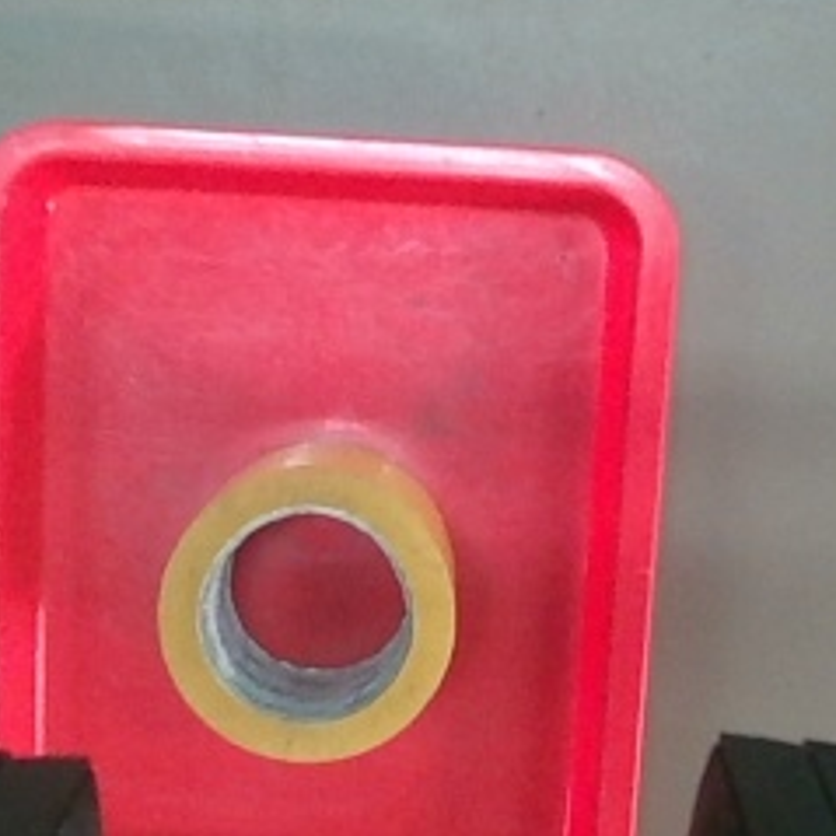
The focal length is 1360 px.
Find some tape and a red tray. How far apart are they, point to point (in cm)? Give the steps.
Tape: at (285, 708), depth ≈ 51.2 cm
Red tray: at (190, 302), depth ≈ 53.0 cm
Offset across the image ≈ 15.9 cm
Depth offset = 53.0 - 51.2 = 1.8 cm
Total distance = √(offset across the image² + depth offset²) = √(15.9² + 1.8²) = 16.0 cm
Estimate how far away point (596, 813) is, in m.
0.54
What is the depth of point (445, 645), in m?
0.50
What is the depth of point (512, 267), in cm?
52.9
